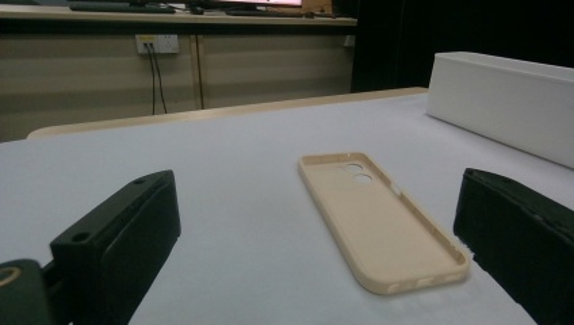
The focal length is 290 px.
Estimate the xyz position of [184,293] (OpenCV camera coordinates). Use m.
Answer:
(-0.062, 0.078, 0.175)

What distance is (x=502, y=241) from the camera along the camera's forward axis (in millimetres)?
75

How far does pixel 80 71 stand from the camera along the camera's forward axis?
119.7 cm

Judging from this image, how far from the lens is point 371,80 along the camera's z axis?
1.45 m

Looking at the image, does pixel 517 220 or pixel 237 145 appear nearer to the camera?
pixel 517 220

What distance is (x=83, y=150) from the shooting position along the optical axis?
1.031 feet

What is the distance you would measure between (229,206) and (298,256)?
0.255 feet

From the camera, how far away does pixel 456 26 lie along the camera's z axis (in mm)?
1168

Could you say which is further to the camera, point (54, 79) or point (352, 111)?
point (54, 79)

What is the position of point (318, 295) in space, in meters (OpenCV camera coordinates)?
(0.019, 0.081, 0.179)

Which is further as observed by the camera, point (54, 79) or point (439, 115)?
point (54, 79)

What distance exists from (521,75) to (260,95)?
4.654 feet

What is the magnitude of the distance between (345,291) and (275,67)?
62.43 inches

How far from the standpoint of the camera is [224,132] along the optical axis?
0.38 meters

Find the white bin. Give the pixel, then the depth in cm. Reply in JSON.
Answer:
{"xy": [505, 102], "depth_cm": 37.5}

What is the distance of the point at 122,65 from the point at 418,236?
4.581 ft

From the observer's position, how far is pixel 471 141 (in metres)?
0.40

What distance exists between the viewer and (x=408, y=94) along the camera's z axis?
66.2 cm
